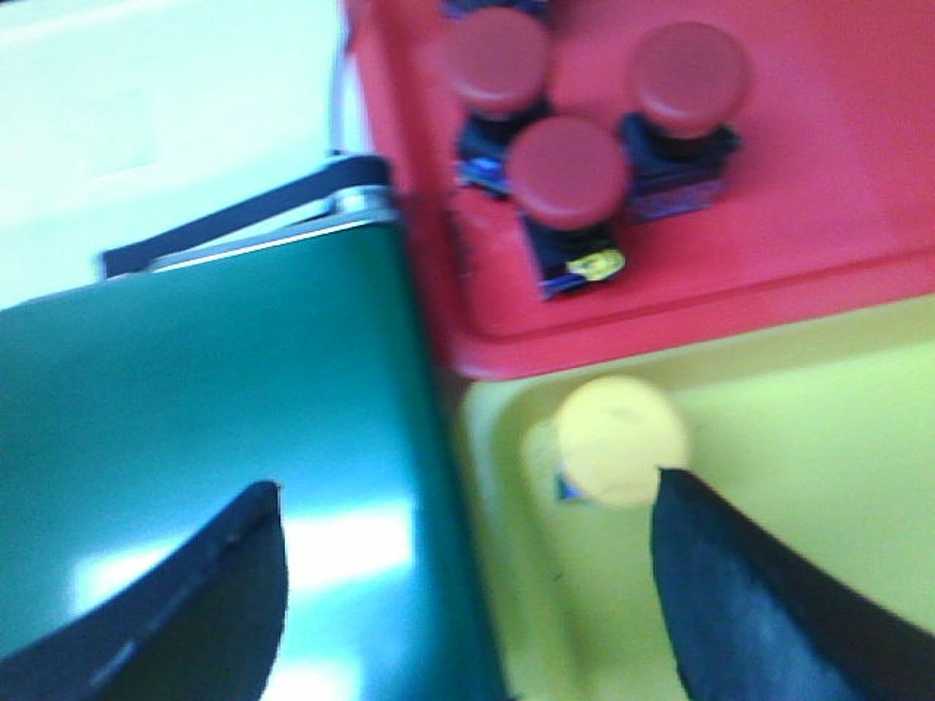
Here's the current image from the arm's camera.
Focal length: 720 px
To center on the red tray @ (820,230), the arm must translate right.
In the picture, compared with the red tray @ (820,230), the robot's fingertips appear lower.
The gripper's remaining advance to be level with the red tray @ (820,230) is 19.2 centimeters.
